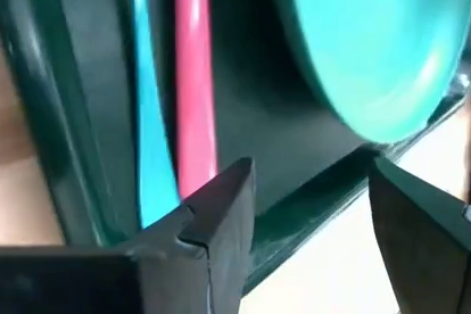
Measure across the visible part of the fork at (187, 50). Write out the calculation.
True span: about 1.4 cm
Edges: (175, 51), (210, 50)
Span in pixels = sqrt((210 - 175)^2 + (51 - 50)^2) = 35 px
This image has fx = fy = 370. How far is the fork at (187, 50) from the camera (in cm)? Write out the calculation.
Depth = focal length * true span / span in pixels = 370 * 1.4 / 35 = 14.8 cm
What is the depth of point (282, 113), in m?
0.208
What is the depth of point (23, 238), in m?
0.121
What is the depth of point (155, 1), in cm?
14.1
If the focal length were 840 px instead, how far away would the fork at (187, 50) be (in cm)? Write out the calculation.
Depth = focal length * true span / span in pixels = 840 * 1.4 / 35 = 33.6 cm
